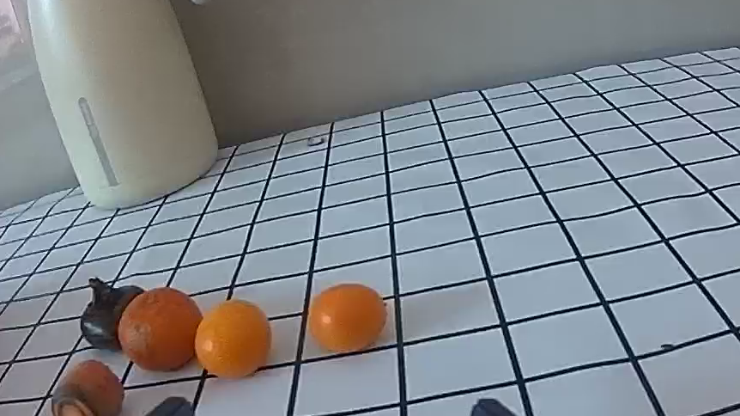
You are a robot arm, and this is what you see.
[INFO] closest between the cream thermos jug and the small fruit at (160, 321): The small fruit
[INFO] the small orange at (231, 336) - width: 3.4cm
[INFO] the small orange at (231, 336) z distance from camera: 28.0cm
